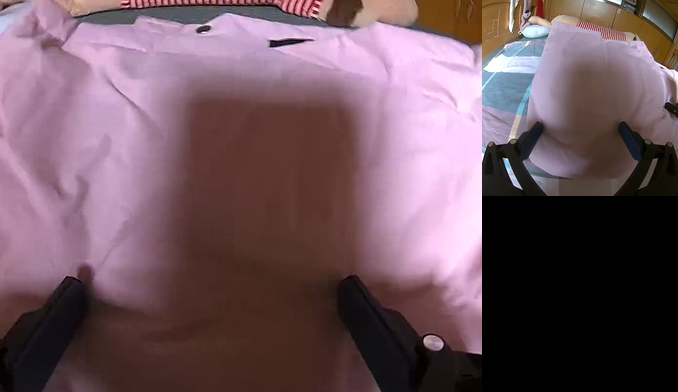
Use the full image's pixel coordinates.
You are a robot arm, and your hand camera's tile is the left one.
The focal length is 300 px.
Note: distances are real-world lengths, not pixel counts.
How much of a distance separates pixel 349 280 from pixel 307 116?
0.066 m

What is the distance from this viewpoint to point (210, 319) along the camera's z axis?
0.085 m

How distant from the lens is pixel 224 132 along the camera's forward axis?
113mm

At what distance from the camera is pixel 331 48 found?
14.6 cm

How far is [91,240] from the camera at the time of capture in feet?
0.294

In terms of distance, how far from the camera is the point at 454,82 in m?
0.125

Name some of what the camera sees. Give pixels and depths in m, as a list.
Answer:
- garment (170, 121): 0.111 m

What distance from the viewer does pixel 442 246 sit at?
0.341 ft

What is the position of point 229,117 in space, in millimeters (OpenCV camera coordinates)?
(-4, -31, 116)

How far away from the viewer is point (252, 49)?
15.6 cm

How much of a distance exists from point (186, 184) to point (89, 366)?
6.9cm

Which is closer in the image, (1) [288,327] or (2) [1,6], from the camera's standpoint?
(1) [288,327]

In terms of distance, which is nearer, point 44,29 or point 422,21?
point 44,29

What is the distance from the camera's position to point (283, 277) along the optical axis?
94 mm

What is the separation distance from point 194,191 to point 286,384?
0.229 ft

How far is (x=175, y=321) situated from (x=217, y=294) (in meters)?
0.016

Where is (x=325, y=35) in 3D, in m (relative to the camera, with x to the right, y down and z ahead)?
(0.054, -0.099, 0.163)

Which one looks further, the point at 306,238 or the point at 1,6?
the point at 1,6
